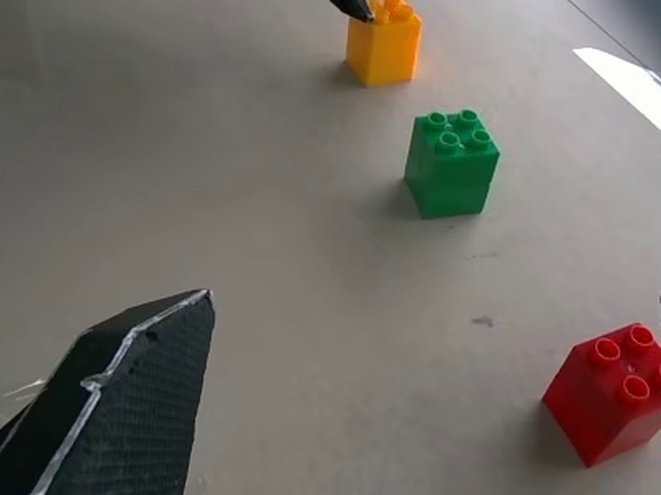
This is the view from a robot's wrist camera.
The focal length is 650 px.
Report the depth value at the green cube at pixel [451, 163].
274 mm
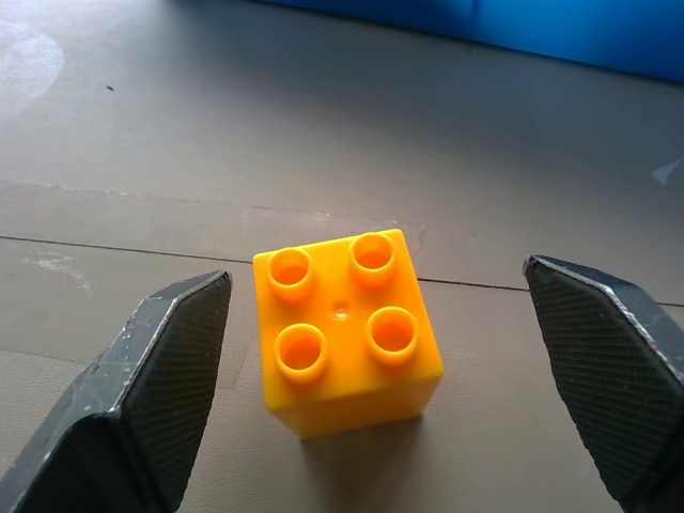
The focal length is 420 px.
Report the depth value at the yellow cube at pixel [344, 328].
88 mm
